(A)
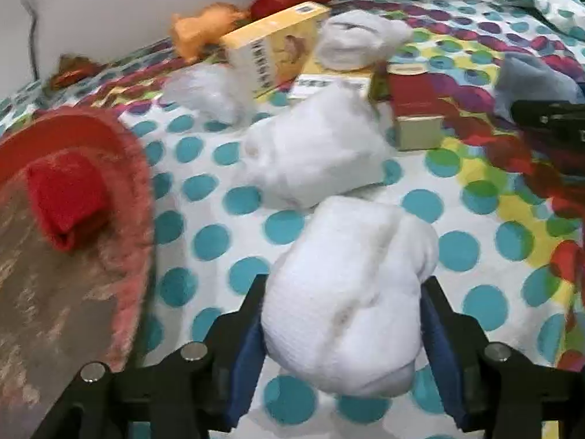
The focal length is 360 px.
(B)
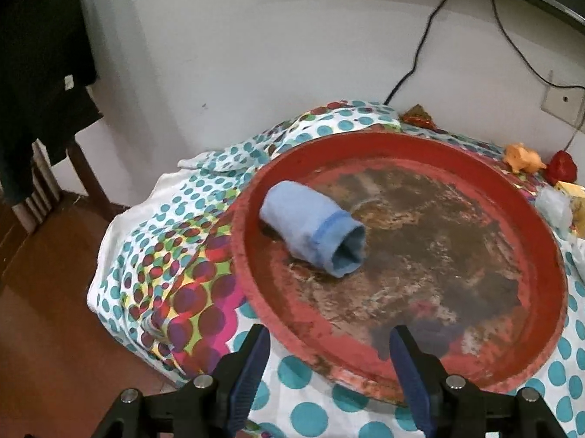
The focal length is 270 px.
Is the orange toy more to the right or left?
Right.

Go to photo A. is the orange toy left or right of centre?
Left.

